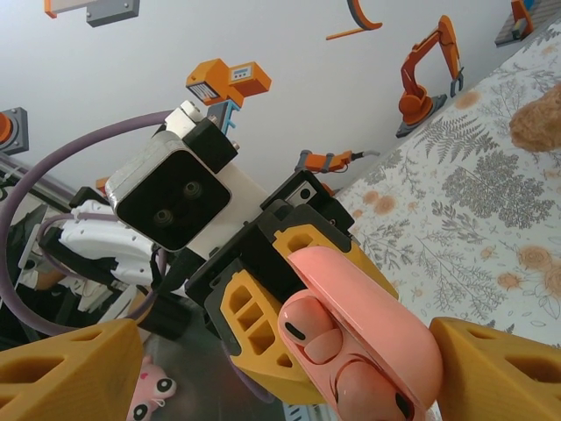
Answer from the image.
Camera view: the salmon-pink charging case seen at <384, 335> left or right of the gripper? right
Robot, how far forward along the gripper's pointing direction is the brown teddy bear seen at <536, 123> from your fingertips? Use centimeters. 31.2
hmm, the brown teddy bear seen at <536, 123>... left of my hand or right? right
